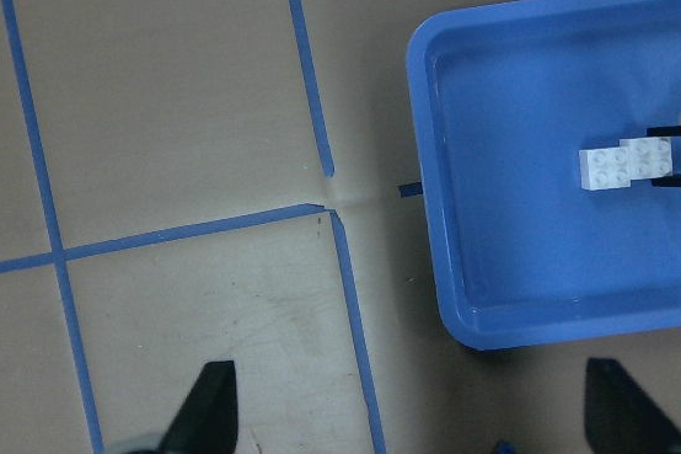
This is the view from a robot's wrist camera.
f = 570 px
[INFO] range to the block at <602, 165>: 44.8 cm
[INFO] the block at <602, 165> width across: 3.6 cm
